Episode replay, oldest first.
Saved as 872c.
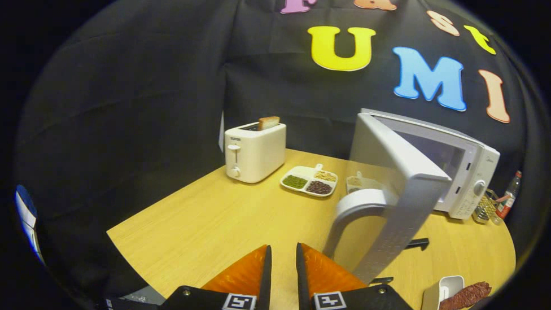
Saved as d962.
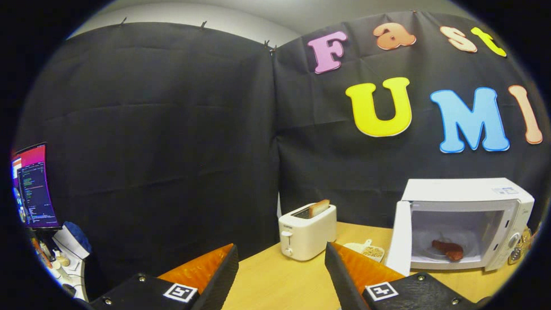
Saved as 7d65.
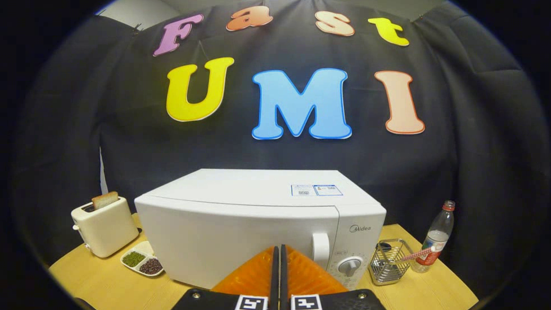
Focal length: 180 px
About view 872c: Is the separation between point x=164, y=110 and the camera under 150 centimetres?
yes
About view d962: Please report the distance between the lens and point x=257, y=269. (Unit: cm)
43.6 centimetres
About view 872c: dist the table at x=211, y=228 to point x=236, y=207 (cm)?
9.3 centimetres
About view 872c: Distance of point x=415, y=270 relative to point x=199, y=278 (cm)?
36.8 centimetres
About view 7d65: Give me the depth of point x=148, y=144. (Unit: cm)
65.1 centimetres
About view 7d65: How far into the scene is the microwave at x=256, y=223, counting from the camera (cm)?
20.5 centimetres
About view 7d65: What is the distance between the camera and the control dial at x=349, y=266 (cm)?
20.2 centimetres
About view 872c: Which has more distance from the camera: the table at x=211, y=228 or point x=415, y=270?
the table at x=211, y=228
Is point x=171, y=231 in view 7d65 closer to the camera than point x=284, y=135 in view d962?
yes
